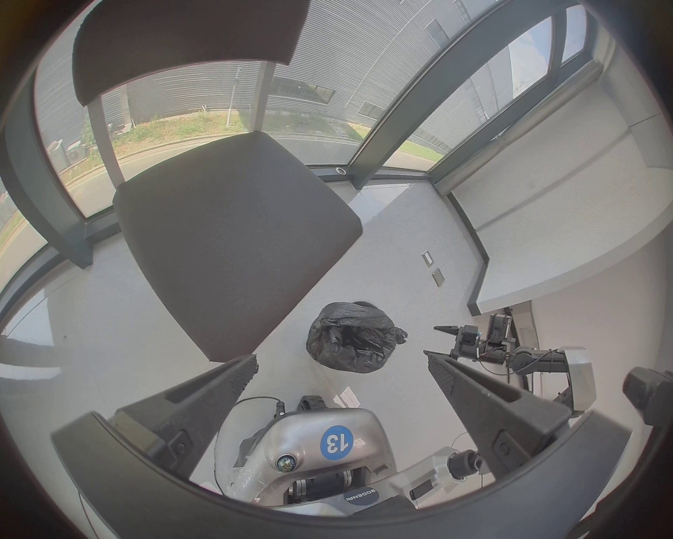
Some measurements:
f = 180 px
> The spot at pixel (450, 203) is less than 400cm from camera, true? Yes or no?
Yes
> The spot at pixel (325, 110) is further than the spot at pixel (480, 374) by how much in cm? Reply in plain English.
The spot at pixel (325, 110) sits deeper in the scene than the spot at pixel (480, 374), by 56.9cm.
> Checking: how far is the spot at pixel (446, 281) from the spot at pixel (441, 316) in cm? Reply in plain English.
Measured in 3D, the distance from the spot at pixel (446, 281) to the spot at pixel (441, 316) is 33.6cm.
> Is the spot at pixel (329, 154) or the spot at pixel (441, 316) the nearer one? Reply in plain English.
Measured from the camera, the closer of the spot at pixel (329, 154) and the spot at pixel (441, 316) is the spot at pixel (329, 154).
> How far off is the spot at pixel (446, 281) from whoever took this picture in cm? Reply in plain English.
Relative to the camera, the spot at pixel (446, 281) sits at a depth of 132.9cm.
